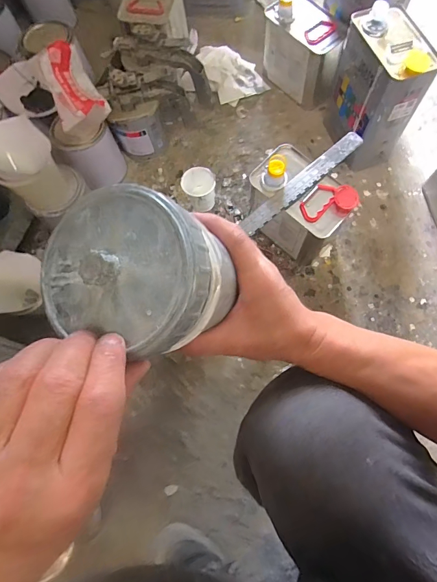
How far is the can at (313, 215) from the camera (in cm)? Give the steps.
Opposite edges: (251, 171), (332, 235)
Actual size ≈ 20.0 cm
Size in pixels = √((332 - 251)² + (235 - 171)²) = 103 px
Focal length ≈ 370 px
Distance from the camera = focal length · actual size / size in pixels = 370 · 20.0 / 103 = 71.8 cm
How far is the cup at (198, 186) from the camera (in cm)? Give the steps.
Opposite edges: (198, 166), (198, 212)
Actual size ≈ 9.7 cm
Size in pixels = 212 - 166 = 46 px
Distance from the camera = focal length · actual size / size in pixels = 370 · 9.7 / 46 = 78.0 cm
